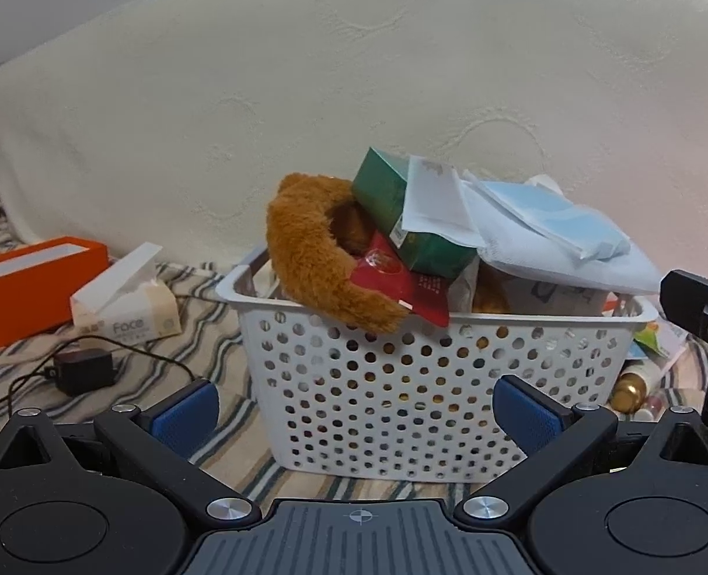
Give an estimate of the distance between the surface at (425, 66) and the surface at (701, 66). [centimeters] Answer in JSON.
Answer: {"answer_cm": 38.7}
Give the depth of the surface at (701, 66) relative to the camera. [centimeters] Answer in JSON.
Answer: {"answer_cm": 37.6}
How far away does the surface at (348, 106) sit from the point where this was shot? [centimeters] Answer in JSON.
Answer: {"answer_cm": 55.1}
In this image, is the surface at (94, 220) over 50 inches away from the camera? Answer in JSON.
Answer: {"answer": false}
